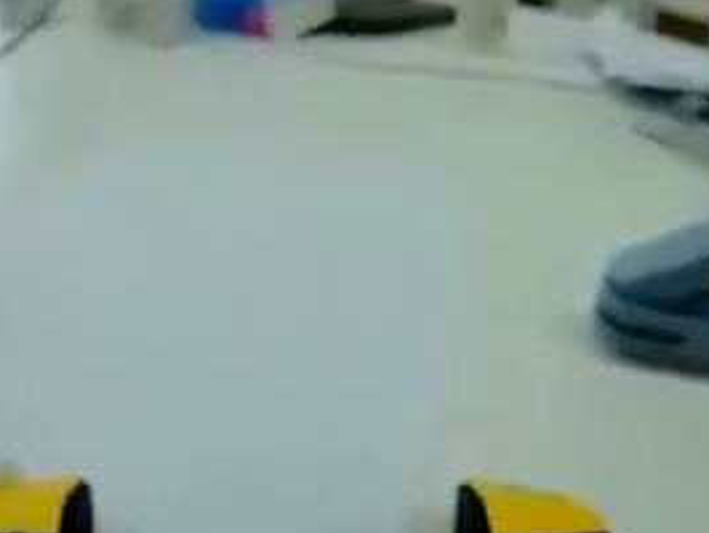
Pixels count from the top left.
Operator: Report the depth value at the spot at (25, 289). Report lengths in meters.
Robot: 0.189 meters
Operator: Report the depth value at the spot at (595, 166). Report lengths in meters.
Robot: 0.328 meters
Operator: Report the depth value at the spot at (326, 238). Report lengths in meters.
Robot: 0.235 meters
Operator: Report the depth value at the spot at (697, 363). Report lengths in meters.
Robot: 0.182 meters
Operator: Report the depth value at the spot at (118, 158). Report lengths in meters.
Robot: 0.289 meters
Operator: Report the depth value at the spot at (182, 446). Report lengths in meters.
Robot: 0.143 meters
